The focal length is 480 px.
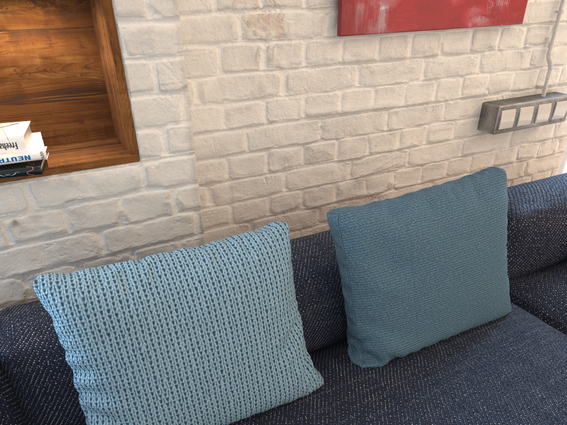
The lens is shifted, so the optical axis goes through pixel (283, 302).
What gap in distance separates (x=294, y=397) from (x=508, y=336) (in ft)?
2.10

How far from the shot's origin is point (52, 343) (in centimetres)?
100

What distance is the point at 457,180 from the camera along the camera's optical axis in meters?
1.26

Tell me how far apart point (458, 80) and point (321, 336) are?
1.08 metres

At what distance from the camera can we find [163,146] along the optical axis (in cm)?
116

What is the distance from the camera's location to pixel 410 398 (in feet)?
3.72

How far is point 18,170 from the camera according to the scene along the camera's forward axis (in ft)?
3.32

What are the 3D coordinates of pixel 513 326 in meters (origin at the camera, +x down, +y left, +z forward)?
(0.07, -0.65, 1.36)

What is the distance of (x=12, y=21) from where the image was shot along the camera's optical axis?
3.45ft

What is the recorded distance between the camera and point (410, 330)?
1.22 meters

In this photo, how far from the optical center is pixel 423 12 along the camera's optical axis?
4.81 feet

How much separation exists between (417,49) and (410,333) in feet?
3.16

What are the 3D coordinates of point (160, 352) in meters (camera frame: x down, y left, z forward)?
(0.10, 0.24, 0.93)

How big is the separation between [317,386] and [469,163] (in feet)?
4.16

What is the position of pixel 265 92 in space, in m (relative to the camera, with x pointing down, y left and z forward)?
(-0.61, 0.05, 1.39)

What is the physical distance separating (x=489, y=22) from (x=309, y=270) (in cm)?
110

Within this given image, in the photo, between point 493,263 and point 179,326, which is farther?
point 493,263

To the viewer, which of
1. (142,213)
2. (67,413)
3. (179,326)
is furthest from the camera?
(142,213)

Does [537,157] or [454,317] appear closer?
[454,317]

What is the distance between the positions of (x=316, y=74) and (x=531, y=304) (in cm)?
98

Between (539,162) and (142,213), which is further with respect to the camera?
(539,162)

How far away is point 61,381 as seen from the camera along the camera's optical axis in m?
1.02

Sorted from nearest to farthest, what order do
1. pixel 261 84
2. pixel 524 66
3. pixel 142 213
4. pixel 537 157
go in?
pixel 142 213, pixel 261 84, pixel 524 66, pixel 537 157
